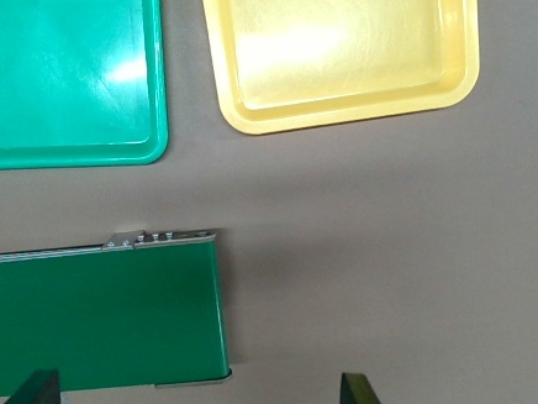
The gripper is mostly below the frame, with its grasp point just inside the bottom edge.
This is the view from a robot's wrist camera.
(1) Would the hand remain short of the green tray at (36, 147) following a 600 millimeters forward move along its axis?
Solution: No.
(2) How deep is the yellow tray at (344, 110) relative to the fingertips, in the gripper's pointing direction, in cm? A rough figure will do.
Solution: 35 centimeters.
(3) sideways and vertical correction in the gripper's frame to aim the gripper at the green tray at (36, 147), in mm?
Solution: 206 millimeters left / 87 millimeters up.
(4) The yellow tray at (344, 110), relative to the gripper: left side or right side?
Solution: Right.
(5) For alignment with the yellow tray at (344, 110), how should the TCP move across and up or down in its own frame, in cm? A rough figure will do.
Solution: 13 centimeters right / 12 centimeters up.
